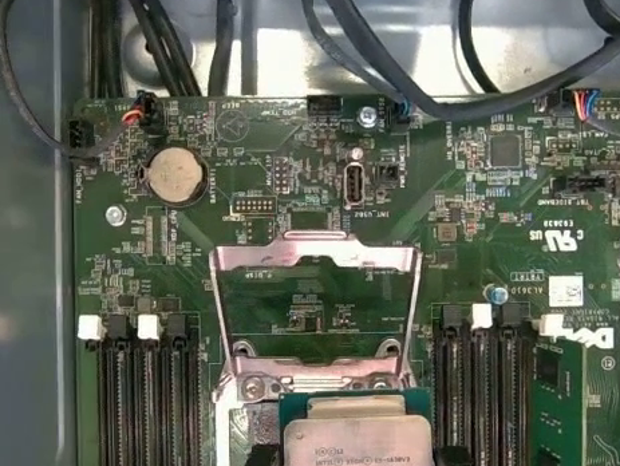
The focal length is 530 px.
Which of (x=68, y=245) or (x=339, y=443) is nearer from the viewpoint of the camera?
(x=339, y=443)

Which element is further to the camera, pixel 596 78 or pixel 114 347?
pixel 596 78

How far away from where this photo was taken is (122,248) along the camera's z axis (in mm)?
201

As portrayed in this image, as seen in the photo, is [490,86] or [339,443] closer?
[339,443]

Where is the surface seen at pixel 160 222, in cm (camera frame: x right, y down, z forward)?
(-5.6, -0.4, 20.1)

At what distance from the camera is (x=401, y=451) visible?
0.148 m

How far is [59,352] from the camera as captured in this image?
0.633ft

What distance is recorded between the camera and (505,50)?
214 millimetres

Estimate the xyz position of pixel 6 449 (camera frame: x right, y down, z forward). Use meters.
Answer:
(-0.092, 0.066, 0.160)

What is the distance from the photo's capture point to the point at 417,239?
19.8 centimetres

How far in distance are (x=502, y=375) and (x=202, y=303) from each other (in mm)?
114

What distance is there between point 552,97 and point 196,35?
143mm

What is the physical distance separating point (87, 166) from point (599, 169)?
192 millimetres

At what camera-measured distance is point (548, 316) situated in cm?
17.3

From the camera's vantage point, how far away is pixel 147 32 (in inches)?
8.39

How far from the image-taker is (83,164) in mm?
203

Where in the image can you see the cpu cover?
[311, 251]

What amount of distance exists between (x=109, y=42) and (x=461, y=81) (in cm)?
14.3
